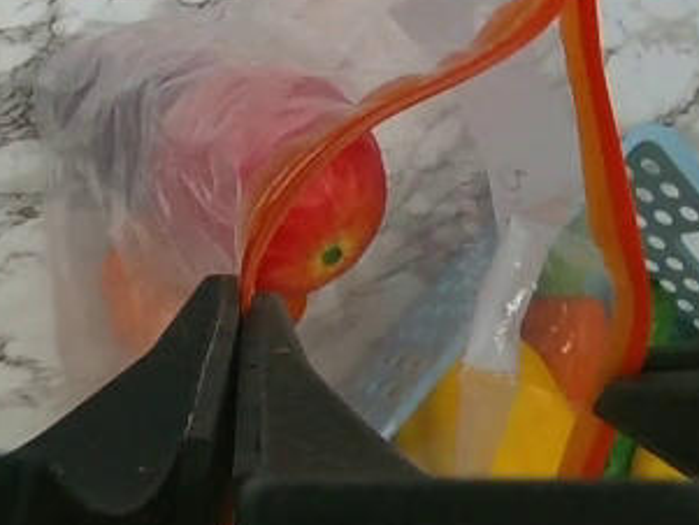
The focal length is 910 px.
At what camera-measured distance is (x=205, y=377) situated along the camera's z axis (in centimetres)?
10.2

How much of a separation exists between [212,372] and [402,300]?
342mm

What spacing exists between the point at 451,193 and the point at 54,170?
0.628ft

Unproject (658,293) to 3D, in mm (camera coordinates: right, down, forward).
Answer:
(154, 15, 471)

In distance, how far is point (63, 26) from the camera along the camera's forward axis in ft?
1.243

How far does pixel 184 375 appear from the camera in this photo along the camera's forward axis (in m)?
0.103

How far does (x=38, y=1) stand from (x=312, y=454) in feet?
1.131

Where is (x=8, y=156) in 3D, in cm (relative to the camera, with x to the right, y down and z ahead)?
(-14.4, -4.4, 37.0)

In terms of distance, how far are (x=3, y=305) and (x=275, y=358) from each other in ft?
0.960

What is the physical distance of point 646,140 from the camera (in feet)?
1.297

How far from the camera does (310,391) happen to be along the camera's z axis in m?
0.100

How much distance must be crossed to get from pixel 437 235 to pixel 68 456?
14.92 inches

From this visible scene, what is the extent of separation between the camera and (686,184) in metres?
0.406

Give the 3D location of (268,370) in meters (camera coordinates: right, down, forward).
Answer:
(-0.009, 0.012, 0.105)

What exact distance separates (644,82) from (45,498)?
506 mm

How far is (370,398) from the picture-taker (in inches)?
15.85

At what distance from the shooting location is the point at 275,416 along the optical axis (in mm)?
92

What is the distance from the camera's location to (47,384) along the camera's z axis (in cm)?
37.6
